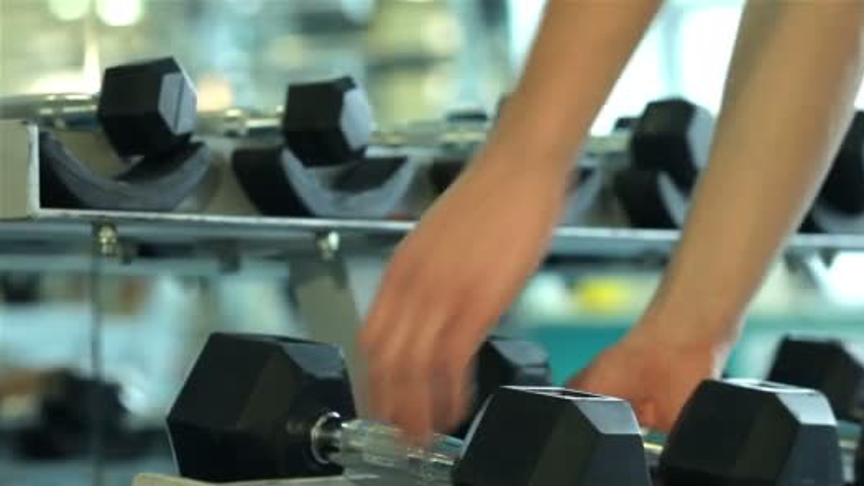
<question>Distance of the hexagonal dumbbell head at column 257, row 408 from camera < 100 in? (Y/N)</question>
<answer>Y</answer>
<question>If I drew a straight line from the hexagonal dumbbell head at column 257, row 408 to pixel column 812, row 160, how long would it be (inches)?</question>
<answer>14.8</answer>
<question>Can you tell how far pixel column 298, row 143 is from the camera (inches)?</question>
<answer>64.3</answer>
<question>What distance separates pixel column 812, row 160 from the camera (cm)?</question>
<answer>149.5</answer>
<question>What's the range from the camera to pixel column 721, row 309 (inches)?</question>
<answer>60.9</answer>
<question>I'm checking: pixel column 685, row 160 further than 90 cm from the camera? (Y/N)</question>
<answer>Y</answer>
